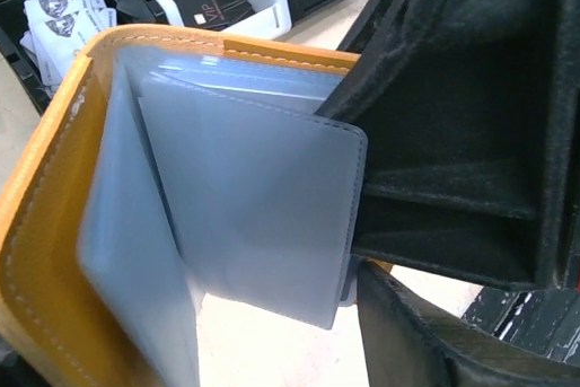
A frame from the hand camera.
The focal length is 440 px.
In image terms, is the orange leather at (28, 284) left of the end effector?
Yes.
